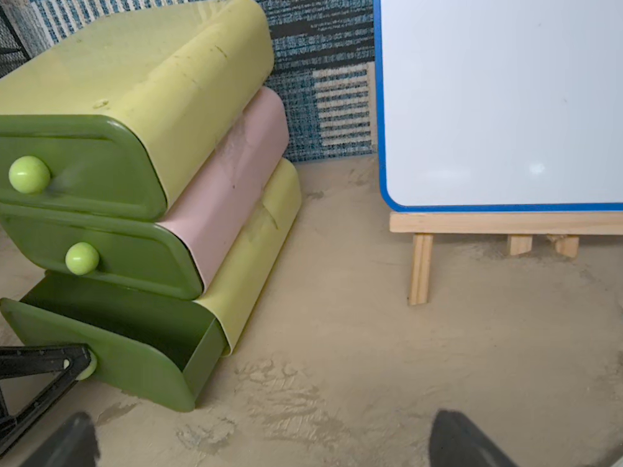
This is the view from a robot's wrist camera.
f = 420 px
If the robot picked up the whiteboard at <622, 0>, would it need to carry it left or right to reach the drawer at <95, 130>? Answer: left
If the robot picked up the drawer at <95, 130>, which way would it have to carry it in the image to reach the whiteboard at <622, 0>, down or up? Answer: up
